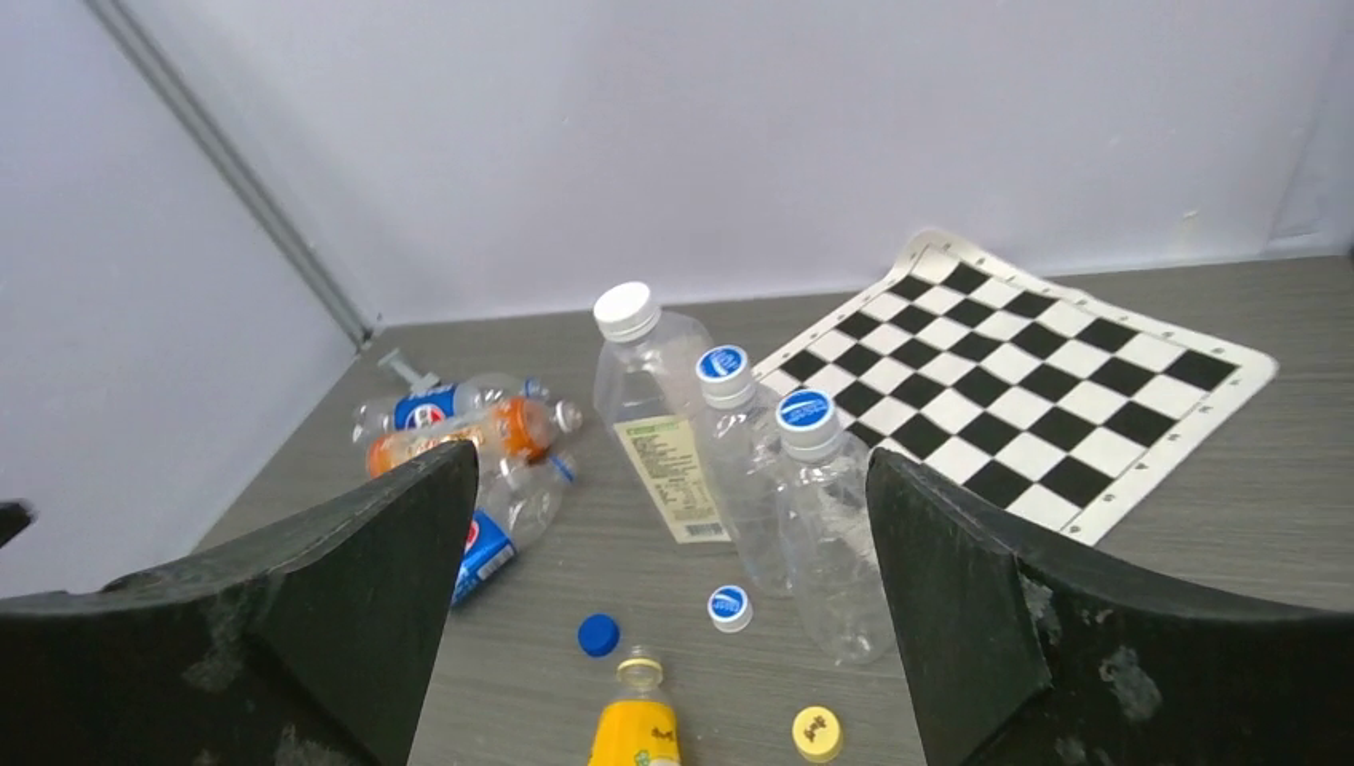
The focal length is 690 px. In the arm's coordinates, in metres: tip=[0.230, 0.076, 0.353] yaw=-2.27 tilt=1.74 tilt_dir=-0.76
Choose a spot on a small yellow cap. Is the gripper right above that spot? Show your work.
Small yellow cap: pixel (815, 733)
Where the gripper would land: below the image
Offset right in the image ≈ -0.021 m
Offset up in the image ≈ 0.081 m
Image right, in the arm's axes = (cos(yaw), sin(yaw)) = (cos(-2.27), sin(-2.27)) = (-0.644, -0.765)
Image up, in the arm's axes = (-sin(yaw), cos(yaw)) = (0.765, -0.644)
Move = offset right × image right + offset up × image up = -0.021 × (-0.644, -0.765) + 0.081 × (0.765, -0.644) = (0.075, -0.036) m
Goal = tip + move = (0.230, 0.076) + (0.075, -0.036) = (0.305, 0.040) m
Length of the move = √(0.075² + (-0.036)²) = 0.083 m
Lined up (within 0.02 m)? 0.083 ≥ 0.02, so no
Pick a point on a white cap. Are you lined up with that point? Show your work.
White cap: pixel (628, 311)
Where the gripper would land: below the image
Offset right in the image ≈ -0.068 m
Offset up in the image ≈ 0.249 m
Image right, in the arm's axes = (cos(yaw), sin(yaw)) = (cos(-2.27), sin(-2.27)) = (-0.644, -0.765)
Image up, in the arm's axes = (-sin(yaw), cos(yaw)) = (0.765, -0.644)
Move = offset right × image right + offset up × image up = -0.068 × (-0.644, -0.765) + 0.249 × (0.765, -0.644) = (0.234, -0.108) m
Goal = tip + move = (0.230, 0.076) + (0.234, -0.108) = (0.464, -0.032) m
Length of the move = √(0.234² + (-0.108)²) = 0.258 m
Lined up (within 0.02 m)? 0.258 ≥ 0.02, so no
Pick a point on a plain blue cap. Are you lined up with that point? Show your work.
Plain blue cap: pixel (599, 631)
Where the gripper would land: below the image
Offset right in the image ≈ -0.170 m
Offset up in the image ≈ 0.174 m
Image right, in the arm's axes = (cos(yaw), sin(yaw)) = (cos(-2.27), sin(-2.27)) = (-0.644, -0.765)
Image up, in the arm's axes = (-sin(yaw), cos(yaw)) = (0.765, -0.644)
Move = offset right × image right + offset up × image up = -0.170 × (-0.644, -0.765) + 0.174 × (0.765, -0.644) = (0.243, 0.018) m
Goal = tip + move = (0.230, 0.076) + (0.243, 0.018) = (0.473, 0.094) m
Length of the move = √(0.243² + 0.018²) = 0.244 m
Lined up (within 0.02 m)? 0.244 ≥ 0.02, so no
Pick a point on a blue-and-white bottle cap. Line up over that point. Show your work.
Blue-and-white bottle cap: pixel (720, 367)
Where the gripper would land: below the image
Offset right in the image ≈ -0.016 m
Offset up in the image ≈ 0.192 m
Image right, in the arm's axes = (cos(yaw), sin(yaw)) = (cos(-2.27), sin(-2.27)) = (-0.644, -0.765)
Image up, in the arm's axes = (-sin(yaw), cos(yaw)) = (0.765, -0.644)
Move = offset right × image right + offset up × image up = -0.016 × (-0.644, -0.765) + 0.192 × (0.765, -0.644) = (0.157, -0.111) m
Goal = tip + move = (0.230, 0.076) + (0.157, -0.111) = (0.387, -0.035) m
Length of the move = √(0.157² + (-0.111)²) = 0.192 m
Already lined up (within 0.02 m)? 0.192 ≥ 0.02, so no
